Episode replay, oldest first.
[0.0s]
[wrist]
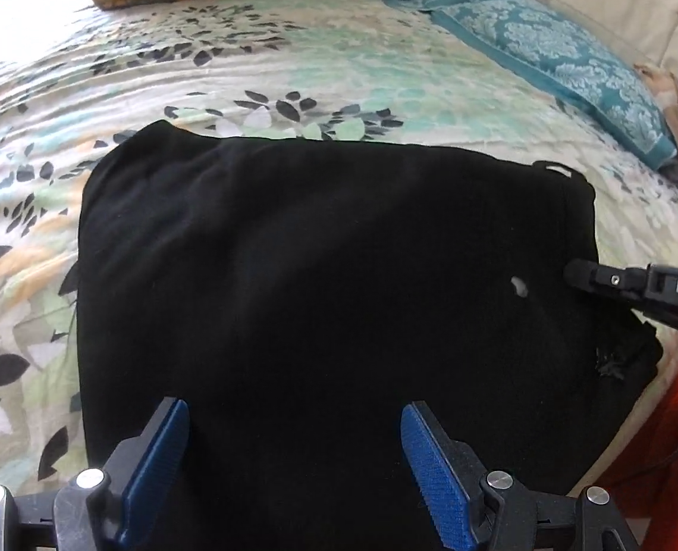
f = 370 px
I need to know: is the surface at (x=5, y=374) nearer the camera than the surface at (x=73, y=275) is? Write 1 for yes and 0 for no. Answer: 1
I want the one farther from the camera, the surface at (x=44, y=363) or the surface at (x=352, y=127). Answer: the surface at (x=352, y=127)
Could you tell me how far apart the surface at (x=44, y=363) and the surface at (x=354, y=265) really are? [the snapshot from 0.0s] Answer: approximately 167 millimetres
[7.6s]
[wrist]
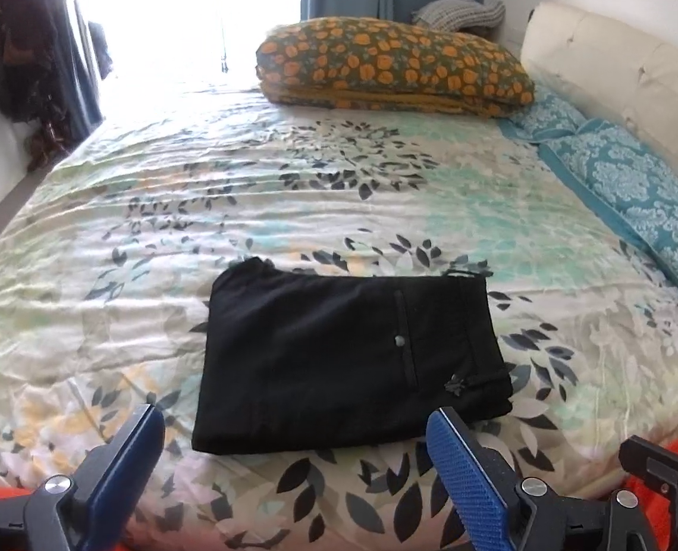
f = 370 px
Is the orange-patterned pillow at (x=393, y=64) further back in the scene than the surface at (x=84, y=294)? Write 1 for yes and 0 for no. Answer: 1
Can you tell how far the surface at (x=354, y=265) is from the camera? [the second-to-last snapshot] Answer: approximately 156 millimetres
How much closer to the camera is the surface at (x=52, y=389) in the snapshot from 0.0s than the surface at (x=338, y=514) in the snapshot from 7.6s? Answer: 145 millimetres
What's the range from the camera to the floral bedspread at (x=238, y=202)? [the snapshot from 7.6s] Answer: approximately 657 millimetres
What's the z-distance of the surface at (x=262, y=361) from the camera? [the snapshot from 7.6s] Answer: approximately 349 millimetres
